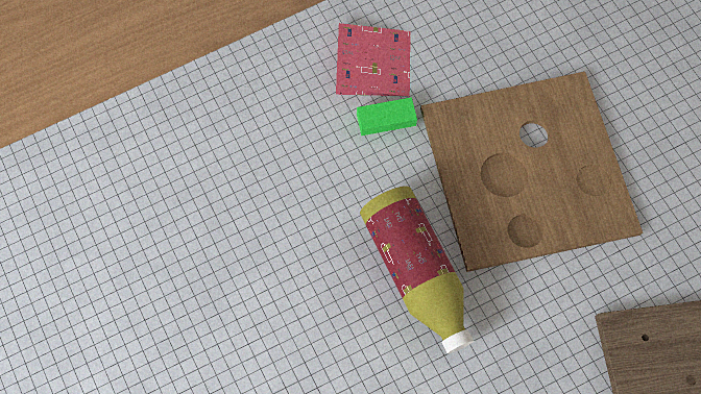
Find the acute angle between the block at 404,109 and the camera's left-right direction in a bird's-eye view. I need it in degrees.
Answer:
11
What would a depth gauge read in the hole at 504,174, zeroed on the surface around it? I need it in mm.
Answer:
7
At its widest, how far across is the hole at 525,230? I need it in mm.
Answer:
39
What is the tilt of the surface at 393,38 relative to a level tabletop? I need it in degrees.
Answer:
10
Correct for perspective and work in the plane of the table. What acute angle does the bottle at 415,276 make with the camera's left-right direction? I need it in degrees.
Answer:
65
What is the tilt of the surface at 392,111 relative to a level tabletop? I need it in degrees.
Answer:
0
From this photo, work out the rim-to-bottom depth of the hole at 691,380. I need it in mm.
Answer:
4
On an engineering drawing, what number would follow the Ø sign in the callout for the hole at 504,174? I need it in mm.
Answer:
54
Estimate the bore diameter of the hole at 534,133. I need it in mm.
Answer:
34
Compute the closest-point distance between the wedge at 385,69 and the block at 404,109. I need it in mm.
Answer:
11
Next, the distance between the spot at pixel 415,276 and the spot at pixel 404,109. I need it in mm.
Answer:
215
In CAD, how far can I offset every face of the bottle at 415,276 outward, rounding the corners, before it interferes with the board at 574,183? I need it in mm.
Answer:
25
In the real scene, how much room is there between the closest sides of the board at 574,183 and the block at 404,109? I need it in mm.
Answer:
10
